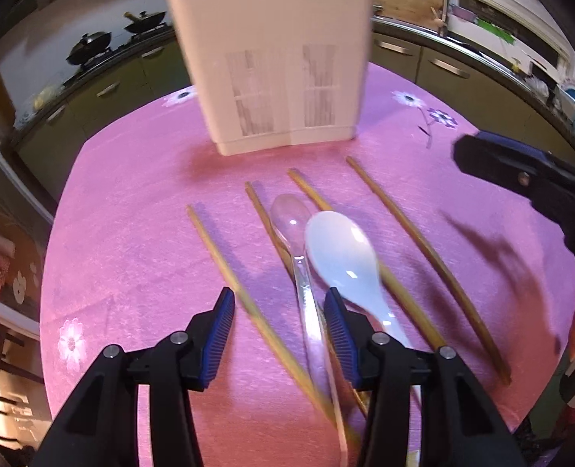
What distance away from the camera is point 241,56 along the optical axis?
0.411 ft

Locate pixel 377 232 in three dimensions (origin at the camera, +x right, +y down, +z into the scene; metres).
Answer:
(0.062, -0.001, 0.153)

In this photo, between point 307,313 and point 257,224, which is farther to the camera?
point 257,224

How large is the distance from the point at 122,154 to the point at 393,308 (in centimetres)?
32.6

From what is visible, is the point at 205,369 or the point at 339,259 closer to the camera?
the point at 205,369

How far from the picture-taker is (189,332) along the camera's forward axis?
8.1 centimetres

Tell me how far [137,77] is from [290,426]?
153.6 centimetres

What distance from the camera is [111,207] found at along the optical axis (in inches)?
7.13

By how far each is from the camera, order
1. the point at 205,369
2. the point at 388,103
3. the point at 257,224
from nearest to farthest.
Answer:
the point at 205,369 < the point at 257,224 < the point at 388,103

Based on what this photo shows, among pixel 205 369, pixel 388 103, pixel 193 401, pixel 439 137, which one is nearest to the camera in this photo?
pixel 205 369

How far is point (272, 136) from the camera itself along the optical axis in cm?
19.3

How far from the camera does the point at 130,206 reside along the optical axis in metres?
0.179

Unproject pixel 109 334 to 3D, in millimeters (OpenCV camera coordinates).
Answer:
(-123, 70, 117)

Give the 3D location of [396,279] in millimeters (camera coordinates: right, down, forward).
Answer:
(68, 28, 133)

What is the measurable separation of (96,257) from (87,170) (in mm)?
173

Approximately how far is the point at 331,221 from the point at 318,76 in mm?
111

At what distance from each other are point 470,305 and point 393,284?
0.208 feet

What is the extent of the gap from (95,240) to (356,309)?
22.0 centimetres

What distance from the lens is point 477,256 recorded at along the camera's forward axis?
0.137 m

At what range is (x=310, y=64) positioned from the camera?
5.42 inches

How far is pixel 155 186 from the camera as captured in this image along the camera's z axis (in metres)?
0.190

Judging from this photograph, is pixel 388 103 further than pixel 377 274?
Yes

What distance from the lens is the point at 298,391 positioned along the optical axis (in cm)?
10.3
